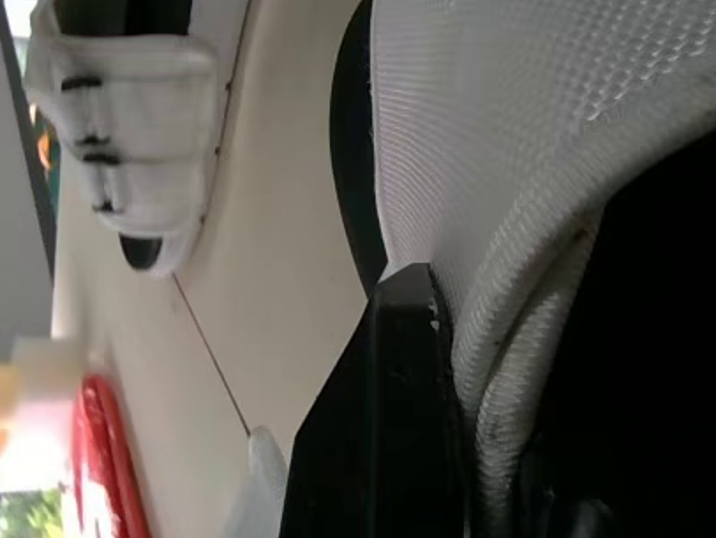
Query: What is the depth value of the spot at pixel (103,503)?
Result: 51.7 centimeters
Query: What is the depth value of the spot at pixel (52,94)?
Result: 27.7 centimeters
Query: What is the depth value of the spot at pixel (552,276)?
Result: 6.1 centimeters
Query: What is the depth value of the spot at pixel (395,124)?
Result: 11.3 centimeters
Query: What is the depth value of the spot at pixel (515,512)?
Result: 6.3 centimeters
